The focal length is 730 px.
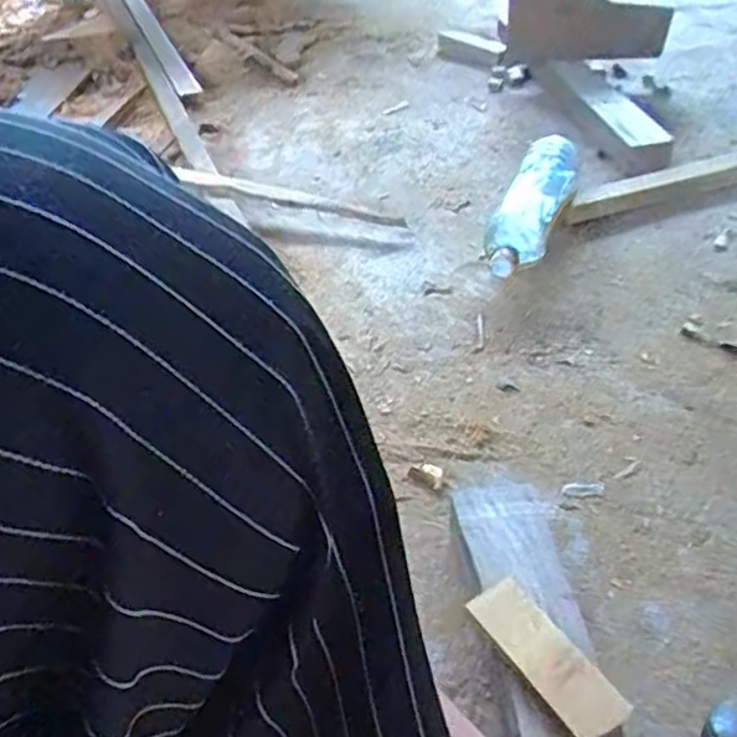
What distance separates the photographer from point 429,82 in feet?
4.804

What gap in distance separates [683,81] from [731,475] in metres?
0.990

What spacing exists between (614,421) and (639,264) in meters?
0.335

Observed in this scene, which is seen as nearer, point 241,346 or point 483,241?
point 241,346

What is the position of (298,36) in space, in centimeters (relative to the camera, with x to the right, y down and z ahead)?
(-15.5, -73.7, 165.0)

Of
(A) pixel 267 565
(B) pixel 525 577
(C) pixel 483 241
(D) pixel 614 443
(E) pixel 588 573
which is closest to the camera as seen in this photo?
(A) pixel 267 565

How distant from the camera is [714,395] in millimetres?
740

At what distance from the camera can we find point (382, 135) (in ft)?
4.215

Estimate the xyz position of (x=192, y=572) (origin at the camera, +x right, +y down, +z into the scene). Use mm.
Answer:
(-48, 56, 199)

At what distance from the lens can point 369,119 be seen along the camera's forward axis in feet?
4.272

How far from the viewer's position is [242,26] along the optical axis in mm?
1742

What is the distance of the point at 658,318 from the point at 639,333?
4.1 centimetres

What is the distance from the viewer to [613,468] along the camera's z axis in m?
0.678

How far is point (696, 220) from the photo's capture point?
0.995 m

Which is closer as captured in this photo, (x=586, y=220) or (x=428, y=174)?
(x=586, y=220)

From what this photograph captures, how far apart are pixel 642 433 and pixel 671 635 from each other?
0.711 ft

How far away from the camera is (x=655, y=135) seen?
3.623 ft

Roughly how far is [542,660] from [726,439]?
342mm

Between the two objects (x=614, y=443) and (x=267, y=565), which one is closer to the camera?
(x=267, y=565)

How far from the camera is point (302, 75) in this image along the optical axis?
1581 millimetres

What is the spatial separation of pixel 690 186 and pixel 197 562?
3.440 ft

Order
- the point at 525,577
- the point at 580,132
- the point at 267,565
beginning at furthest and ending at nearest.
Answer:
the point at 580,132 → the point at 525,577 → the point at 267,565

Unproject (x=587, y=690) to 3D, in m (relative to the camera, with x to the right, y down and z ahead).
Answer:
(0.139, 0.204, 0.454)
